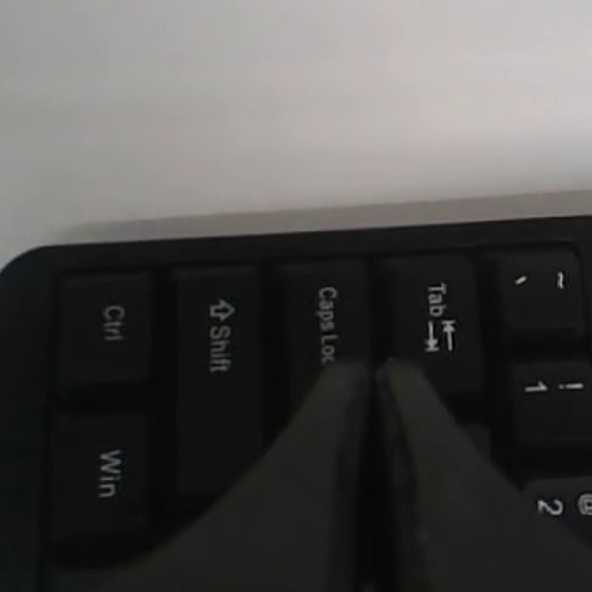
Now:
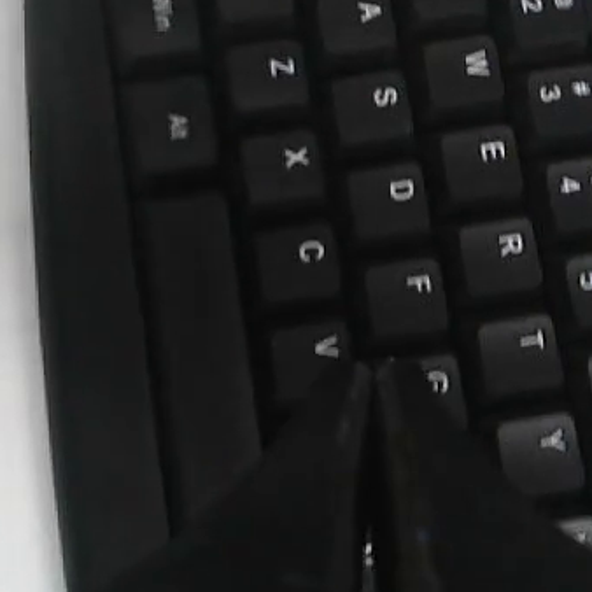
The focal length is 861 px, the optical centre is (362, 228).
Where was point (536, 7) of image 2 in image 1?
[556, 507]
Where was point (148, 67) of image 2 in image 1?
[83, 538]
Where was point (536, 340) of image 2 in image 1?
out of view
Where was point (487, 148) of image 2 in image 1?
out of view
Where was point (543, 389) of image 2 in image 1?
out of view
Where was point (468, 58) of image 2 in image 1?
hidden
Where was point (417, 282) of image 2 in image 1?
out of view
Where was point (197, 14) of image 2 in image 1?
[150, 477]
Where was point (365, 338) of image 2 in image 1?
out of view
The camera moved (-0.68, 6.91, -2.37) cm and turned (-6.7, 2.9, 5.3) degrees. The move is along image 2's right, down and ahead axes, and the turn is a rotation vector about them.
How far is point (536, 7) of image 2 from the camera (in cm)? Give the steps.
In image 1: (556, 507)
Lens distortion: small
With the camera's turn undone = (556, 507) rotated by (6.7, -2.9, -5.3) degrees = (525, 381)
Disparity in y = 381 - 7 = 374 px
Pixels from centre = 381 - 228 = 153 px
Depth = (focal length · move down - pixels from centre · move ahead) / disparity = (861 · 6.91 - 153 · (-2.37)) / 374 = (5949.51 - (-362.61)) / 374 = 6312.12 / 374 = 16.9 cm
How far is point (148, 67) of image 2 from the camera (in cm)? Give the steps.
In image 1: (83, 538)
Lens distortion: small
With the camera's turn undone = (83, 538) rotated by (6.7, -2.9, -5.3) degrees = (70, 458)
Disparity in y = 458 - 67 = 391 px
Pixels from centre = 458 - 228 = 230 px
Depth = (focal length · move down - pixels from centre · move ahead) / disparity = (861 · 6.91 - 230 · (-2.37)) / 391 = (5949.51 - (-545.1)) / 391 = 6494.61 / 391 = 16.6 cm
